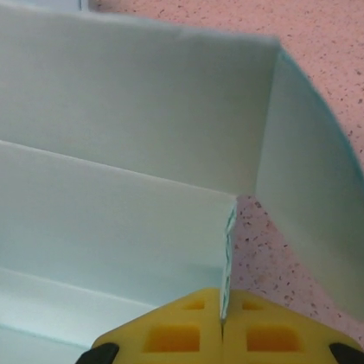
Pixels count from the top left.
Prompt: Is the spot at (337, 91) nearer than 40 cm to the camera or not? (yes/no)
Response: yes

